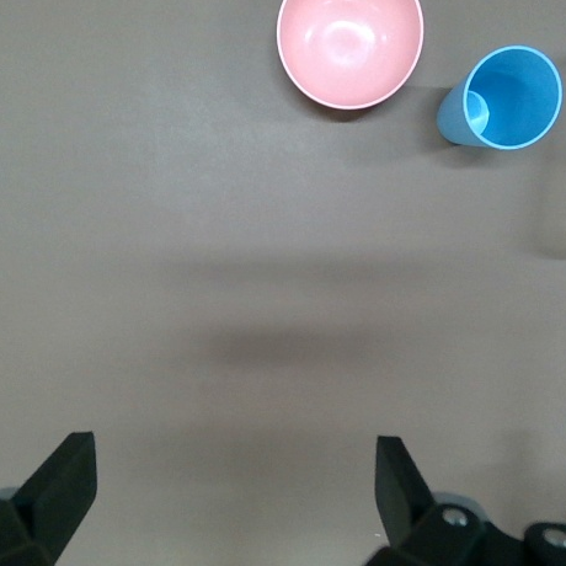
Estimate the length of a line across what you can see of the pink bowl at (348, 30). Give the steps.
Real size ~ 13.2 cm
Opposite edges: (277, 42), (421, 42)
Apparent size = 421 - 277 = 144 px
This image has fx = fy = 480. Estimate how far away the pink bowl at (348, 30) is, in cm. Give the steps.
Depth = focal length * real size / apparent size = 480 * 13.2 / 144 = 44.0 cm
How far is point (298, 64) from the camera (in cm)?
46.0
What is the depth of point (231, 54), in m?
0.48
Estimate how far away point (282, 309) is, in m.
0.53
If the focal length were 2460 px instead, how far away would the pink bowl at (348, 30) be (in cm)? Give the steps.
Depth = focal length * real size / apparent size = 2460 * 13.2 / 144 = 225.5 cm
